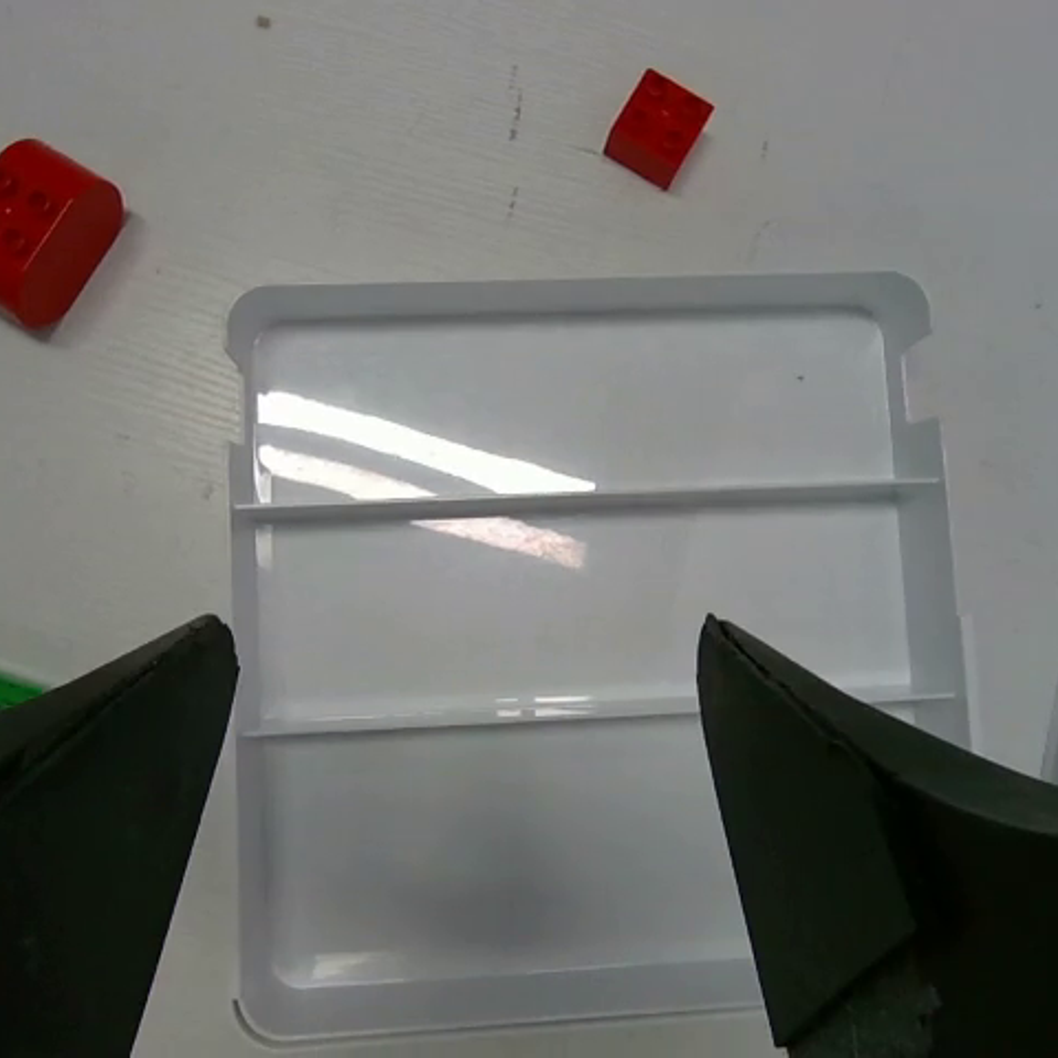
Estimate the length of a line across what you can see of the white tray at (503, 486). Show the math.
True size ≈ 27.8 cm
Edges: (591, 282), (608, 1016)
Size in the image = √((608 − 591)² + (1016 − 282)²) = 734 px
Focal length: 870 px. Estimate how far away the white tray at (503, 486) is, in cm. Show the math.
Distance = focal length × true size / size in the image = 870 × 27.8 / 734 = 33.0 cm
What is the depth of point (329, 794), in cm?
33.0
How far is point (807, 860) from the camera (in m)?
0.097
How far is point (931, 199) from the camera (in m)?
0.364
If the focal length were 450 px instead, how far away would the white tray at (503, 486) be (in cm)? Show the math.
Distance = focal length × true size / size in the image = 450 × 27.8 / 734 = 17.0 cm
